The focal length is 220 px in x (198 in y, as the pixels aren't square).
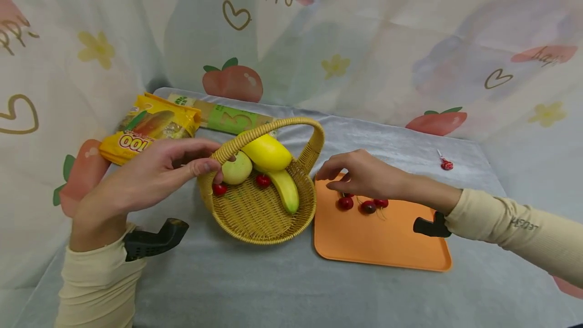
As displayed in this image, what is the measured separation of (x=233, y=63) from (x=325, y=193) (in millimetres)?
406

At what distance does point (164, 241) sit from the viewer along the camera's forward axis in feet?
0.819

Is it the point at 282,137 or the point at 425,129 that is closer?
the point at 282,137

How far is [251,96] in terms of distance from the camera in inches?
24.19

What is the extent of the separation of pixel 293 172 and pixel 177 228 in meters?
0.270

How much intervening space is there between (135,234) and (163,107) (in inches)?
12.16

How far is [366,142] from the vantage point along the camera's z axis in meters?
0.622

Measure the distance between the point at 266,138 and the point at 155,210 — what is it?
25.3cm

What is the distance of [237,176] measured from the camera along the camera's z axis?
416 millimetres

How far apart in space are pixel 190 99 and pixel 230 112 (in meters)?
0.106

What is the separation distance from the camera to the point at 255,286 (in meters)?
0.377

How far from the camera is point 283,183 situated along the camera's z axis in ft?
1.475

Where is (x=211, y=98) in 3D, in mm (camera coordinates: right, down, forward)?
(-191, -199, 601)

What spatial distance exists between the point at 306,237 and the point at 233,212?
157mm

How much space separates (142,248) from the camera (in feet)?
0.792

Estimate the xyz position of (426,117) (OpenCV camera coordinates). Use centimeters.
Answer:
(42.6, -15.2, 64.5)

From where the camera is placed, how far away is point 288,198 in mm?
441

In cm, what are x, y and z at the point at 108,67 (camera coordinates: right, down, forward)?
(-33.6, -21.0, 42.8)

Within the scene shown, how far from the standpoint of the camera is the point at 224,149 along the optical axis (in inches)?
9.64
